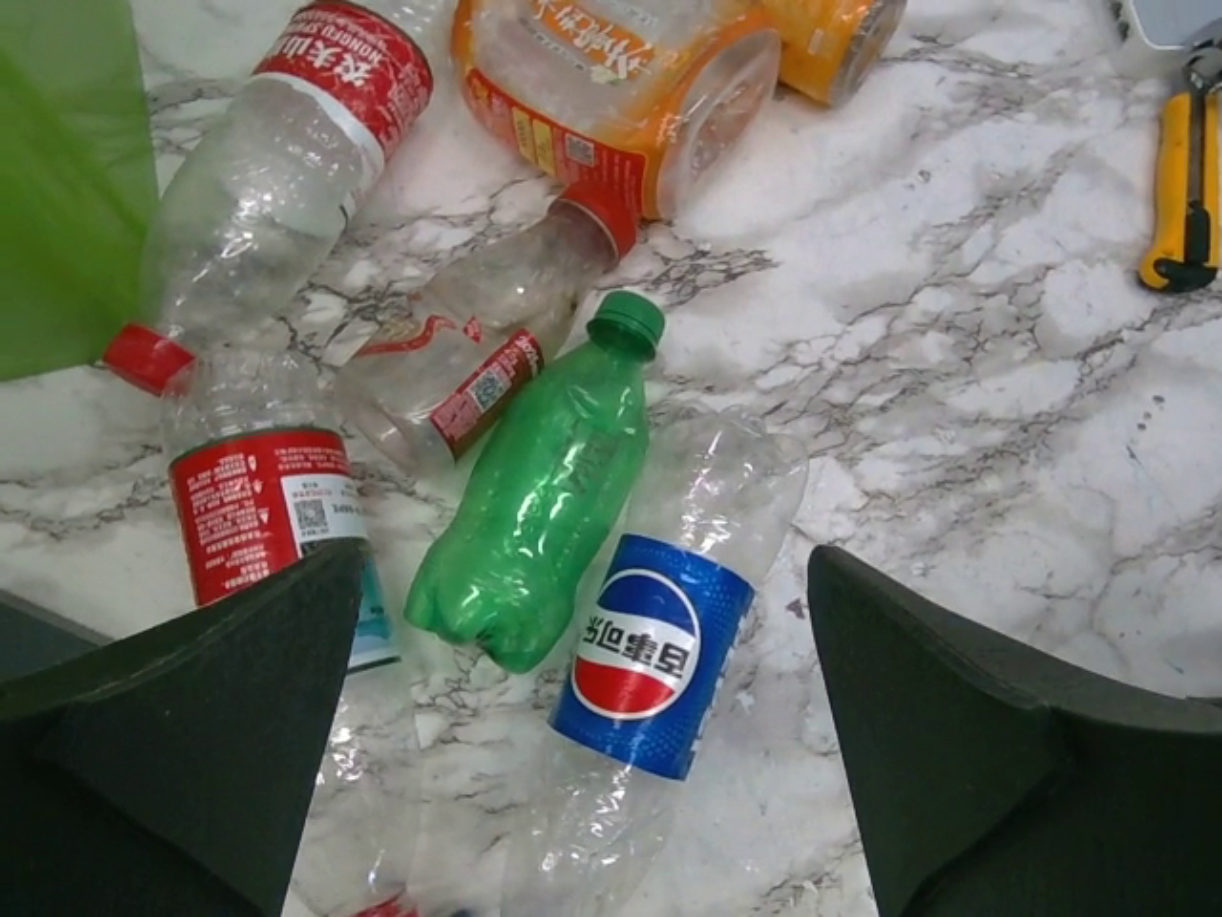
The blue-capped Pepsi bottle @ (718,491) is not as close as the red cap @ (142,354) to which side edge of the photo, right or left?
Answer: Left.
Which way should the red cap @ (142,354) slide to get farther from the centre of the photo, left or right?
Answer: Left.
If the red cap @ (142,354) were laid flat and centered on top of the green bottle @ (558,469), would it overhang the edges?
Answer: No.
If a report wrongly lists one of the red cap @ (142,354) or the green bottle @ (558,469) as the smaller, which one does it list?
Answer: The green bottle.
